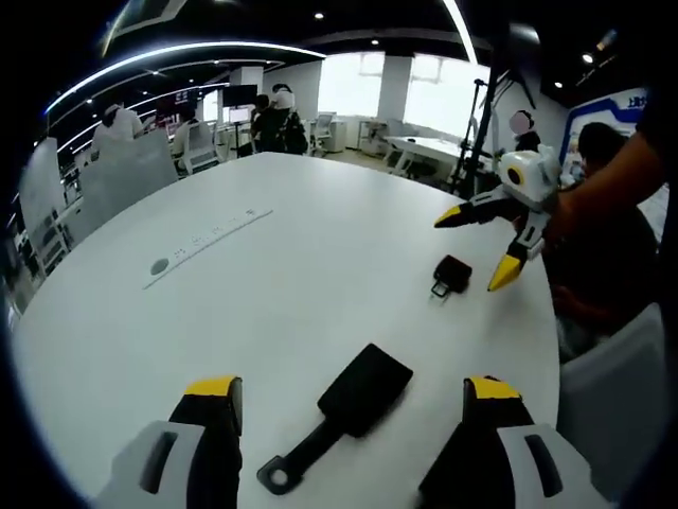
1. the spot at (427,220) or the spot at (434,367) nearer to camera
The spot at (434,367)
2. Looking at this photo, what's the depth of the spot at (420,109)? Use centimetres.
~322.1 cm
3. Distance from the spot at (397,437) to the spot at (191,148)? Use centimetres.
~258.4 cm
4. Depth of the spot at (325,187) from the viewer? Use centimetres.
~54.7 cm
